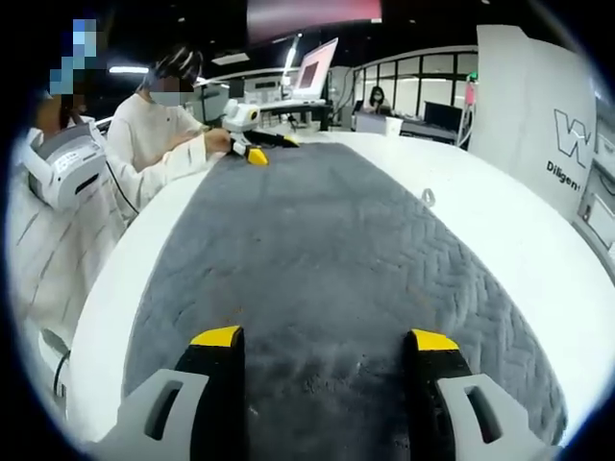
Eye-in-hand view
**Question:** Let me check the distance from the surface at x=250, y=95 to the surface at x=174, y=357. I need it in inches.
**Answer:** 290.9

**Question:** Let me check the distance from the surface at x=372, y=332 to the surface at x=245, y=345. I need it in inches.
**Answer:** 3.2

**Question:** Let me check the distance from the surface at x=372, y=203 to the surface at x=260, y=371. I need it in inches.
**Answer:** 8.9

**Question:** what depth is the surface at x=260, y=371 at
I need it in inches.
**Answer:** 3.8

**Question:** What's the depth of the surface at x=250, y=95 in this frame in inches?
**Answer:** 206.0

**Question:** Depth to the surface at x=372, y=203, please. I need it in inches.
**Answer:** 10.0

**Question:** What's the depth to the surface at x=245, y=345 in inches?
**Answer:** 4.4

